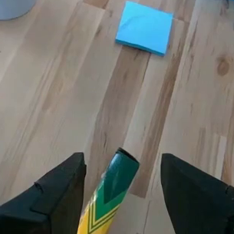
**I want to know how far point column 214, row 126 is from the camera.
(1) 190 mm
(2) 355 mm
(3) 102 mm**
2

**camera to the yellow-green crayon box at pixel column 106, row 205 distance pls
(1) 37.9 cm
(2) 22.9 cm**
2

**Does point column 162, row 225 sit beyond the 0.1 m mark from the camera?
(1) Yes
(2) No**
1

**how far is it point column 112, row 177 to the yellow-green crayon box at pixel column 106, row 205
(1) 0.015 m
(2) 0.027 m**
2

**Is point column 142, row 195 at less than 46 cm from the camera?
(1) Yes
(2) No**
1

